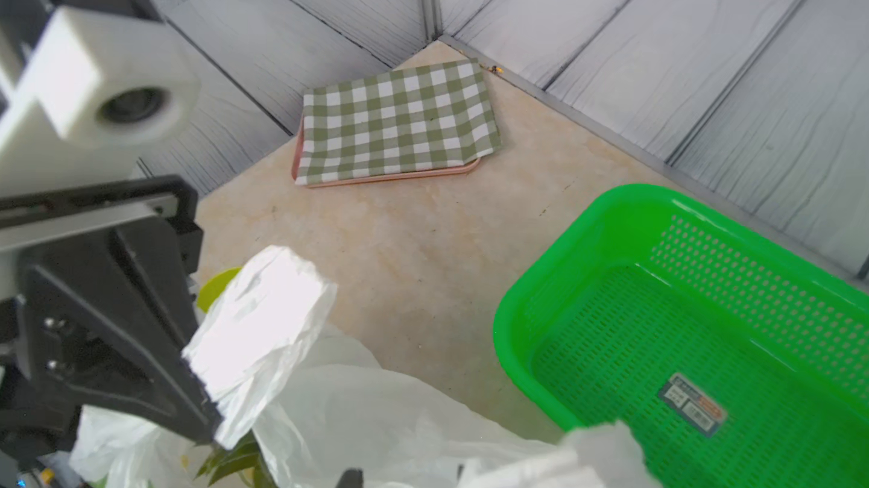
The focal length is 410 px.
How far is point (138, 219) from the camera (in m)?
0.159
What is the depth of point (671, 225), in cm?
42.7
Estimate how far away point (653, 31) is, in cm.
49.6
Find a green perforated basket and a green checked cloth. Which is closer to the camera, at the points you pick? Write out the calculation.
Green perforated basket: at (841, 482), depth ≈ 35.0 cm
Green checked cloth: at (403, 120), depth ≈ 66.6 cm
Depths: 35.0 < 66.6
Answer: green perforated basket
